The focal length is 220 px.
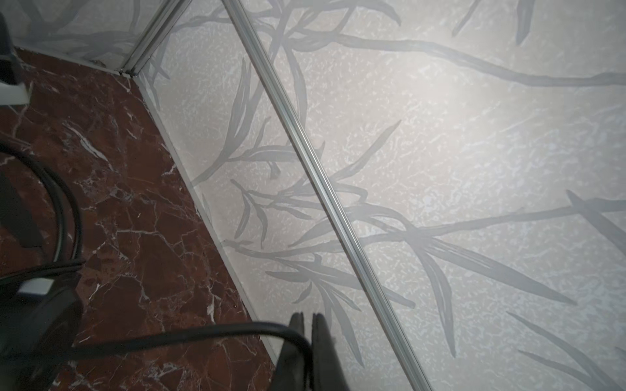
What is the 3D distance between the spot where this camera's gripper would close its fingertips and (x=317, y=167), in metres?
0.442

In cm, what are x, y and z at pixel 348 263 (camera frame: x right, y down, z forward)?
(11.4, 16.1, 57.2)

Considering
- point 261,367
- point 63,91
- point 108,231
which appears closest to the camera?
point 108,231

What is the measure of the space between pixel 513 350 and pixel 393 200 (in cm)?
38.2

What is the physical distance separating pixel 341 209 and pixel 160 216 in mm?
460

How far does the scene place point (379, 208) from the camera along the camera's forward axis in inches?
20.48

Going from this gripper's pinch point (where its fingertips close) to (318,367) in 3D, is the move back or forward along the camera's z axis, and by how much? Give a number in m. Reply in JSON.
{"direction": "back", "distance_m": 0.030}

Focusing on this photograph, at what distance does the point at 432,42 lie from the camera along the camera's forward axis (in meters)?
0.428

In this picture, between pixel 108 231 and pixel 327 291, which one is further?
pixel 327 291

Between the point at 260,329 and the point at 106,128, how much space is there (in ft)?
2.300

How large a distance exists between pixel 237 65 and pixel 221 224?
433mm

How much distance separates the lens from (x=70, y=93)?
513 mm

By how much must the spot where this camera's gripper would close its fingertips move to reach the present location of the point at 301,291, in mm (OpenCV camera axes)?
(-9, 204, 543)

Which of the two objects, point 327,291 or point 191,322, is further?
point 327,291

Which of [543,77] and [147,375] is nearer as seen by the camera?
[543,77]

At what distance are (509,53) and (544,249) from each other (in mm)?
346

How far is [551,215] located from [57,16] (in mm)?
1123

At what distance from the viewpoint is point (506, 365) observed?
1.552 feet

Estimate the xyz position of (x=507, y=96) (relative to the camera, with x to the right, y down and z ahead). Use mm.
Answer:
(369, -171, 400)

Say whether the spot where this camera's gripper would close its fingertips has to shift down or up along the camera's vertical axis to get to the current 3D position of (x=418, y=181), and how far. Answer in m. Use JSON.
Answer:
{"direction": "up", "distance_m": 0.083}

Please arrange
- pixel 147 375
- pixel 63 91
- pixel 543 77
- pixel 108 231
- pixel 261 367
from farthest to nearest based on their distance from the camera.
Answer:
pixel 261 367, pixel 63 91, pixel 108 231, pixel 147 375, pixel 543 77

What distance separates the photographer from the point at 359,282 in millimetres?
570

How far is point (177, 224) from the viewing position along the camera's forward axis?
59.4cm

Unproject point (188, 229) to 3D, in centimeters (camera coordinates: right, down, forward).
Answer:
(-32.3, 8.5, 61.5)

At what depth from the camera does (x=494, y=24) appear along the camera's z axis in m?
0.390

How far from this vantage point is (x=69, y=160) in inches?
18.05

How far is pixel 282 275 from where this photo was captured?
0.651 metres
